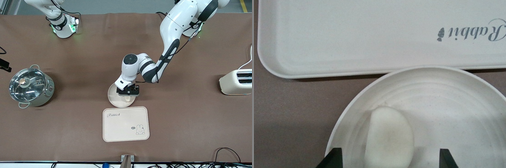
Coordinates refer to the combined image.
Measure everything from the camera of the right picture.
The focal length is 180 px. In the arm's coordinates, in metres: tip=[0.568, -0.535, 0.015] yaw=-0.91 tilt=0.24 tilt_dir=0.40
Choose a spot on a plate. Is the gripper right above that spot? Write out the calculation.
Plate: at (473, 119)
Where the gripper would land: (390, 160)
Offset right in the image ≈ 0.086 m
Offset up in the image ≈ 0.036 m
Image right, in the arm's axes = (cos(yaw), sin(yaw)) = (cos(-0.91), sin(-0.91)) = (0.614, -0.790)
Image up, in the arm's axes = (-sin(yaw), cos(yaw)) = (0.790, 0.614)
Move = offset right · image right + offset up · image up = 0.086 · (0.614, -0.790) + 0.036 · (0.790, 0.614) = (0.081, -0.046) m
Target = tip + move = (0.568, -0.535) + (0.081, -0.046) = (0.649, -0.581) m
Length of the move = √(0.081² + (-0.046)²) = 0.093 m
Lined up (within 0.02 m)? 0.093 ≥ 0.02, so no
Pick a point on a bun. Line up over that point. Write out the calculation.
Bun: at (389, 141)
Where the gripper would land: (390, 160)
Offset right in the image ≈ -0.001 m
Offset up in the image ≈ 0.018 m
Image right, in the arm's axes = (cos(yaw), sin(yaw)) = (cos(-0.91), sin(-0.91)) = (0.614, -0.790)
Image up, in the arm's axes = (-sin(yaw), cos(yaw)) = (0.790, 0.614)
Move = offset right · image right + offset up · image up = -0.001 · (0.614, -0.790) + 0.018 · (0.790, 0.614) = (0.014, 0.012) m
Target = tip + move = (0.568, -0.535) + (0.014, 0.012) = (0.582, -0.523) m
Length of the move = √(0.014² + 0.012²) = 0.018 m
Lined up before the move (within 0.02 m)? 0.018 < 0.02, so yes
